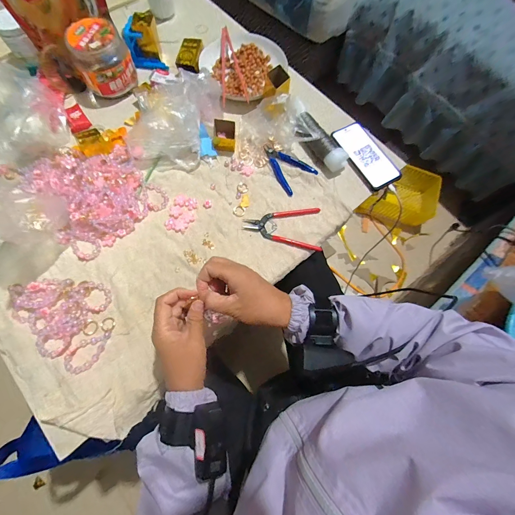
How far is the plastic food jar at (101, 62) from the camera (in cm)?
54.3
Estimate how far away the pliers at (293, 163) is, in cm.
54.7
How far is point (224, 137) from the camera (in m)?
0.528
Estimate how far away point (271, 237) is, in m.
0.502
